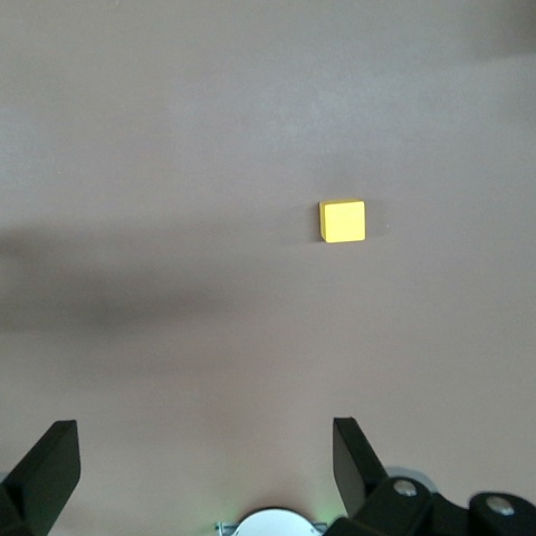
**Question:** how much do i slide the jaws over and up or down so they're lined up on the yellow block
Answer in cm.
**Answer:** 15.1 cm right / 8.1 cm up.

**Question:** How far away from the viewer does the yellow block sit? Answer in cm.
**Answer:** Approximately 55.0 cm.

